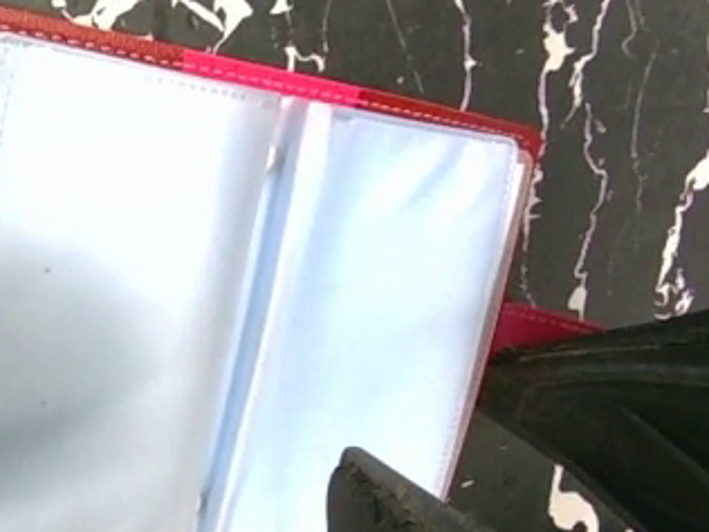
<question>what's the gap in depth from the point at (90,212) to the point at (586,39)</question>
<answer>9.3 cm</answer>
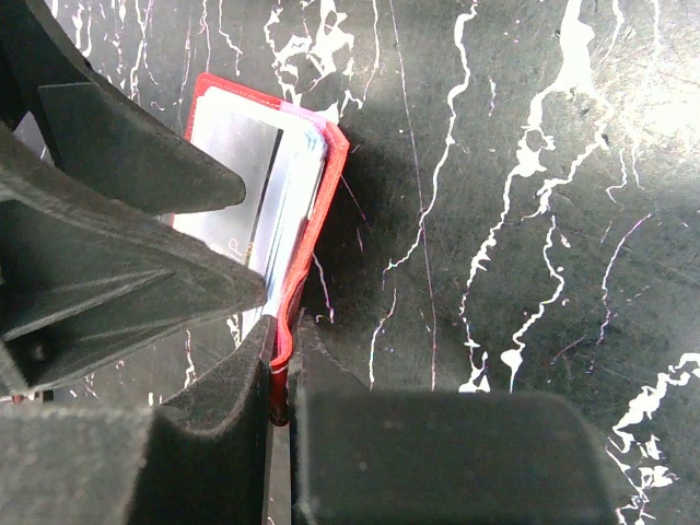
<question>what's the gap in depth from the point at (244,378) to the point at (261,24)</question>
<answer>13.3 cm</answer>
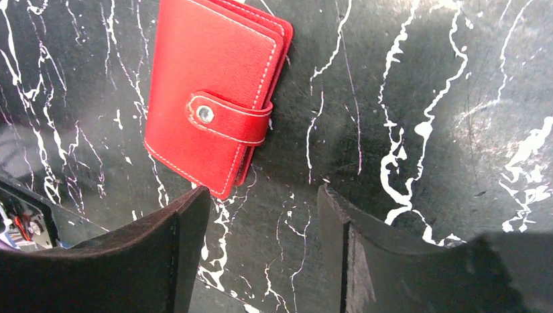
<question>what's the gap in depth from the point at (525,68) to the point at (216,108)</question>
<answer>4.1 cm</answer>
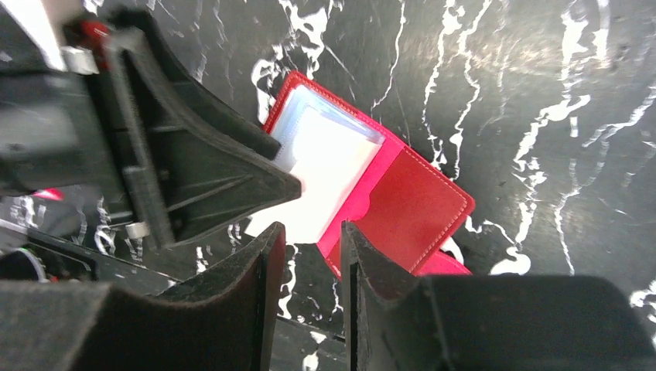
<question>what's the gap in depth from the point at (237,311) to the point at (469,236)</question>
<answer>15.3 cm</answer>
